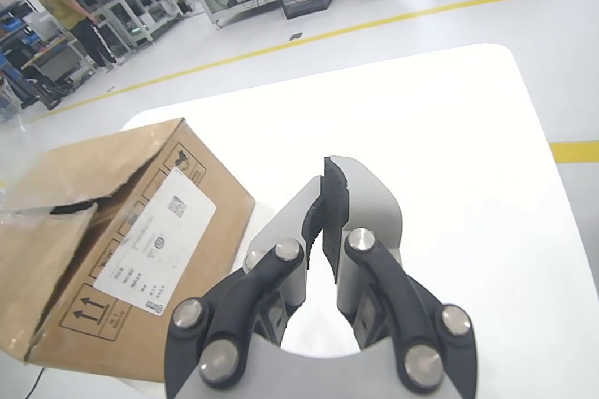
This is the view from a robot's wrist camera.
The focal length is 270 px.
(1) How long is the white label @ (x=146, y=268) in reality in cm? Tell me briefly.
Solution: Taking its longest dimension, the white label @ (x=146, y=268) measures about 12.7 centimeters.
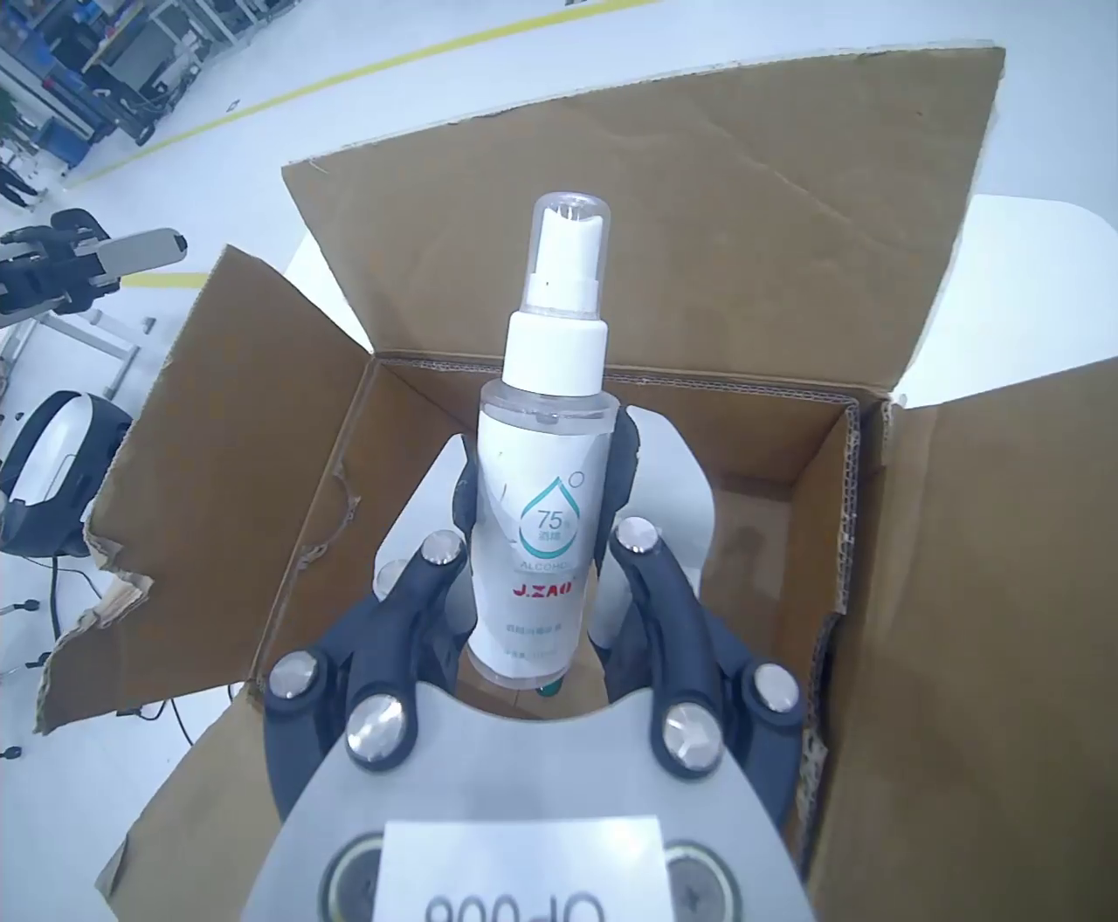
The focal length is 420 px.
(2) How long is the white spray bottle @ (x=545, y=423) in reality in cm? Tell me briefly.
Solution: Taking its longest dimension, the white spray bottle @ (x=545, y=423) measures about 14.4 centimeters.
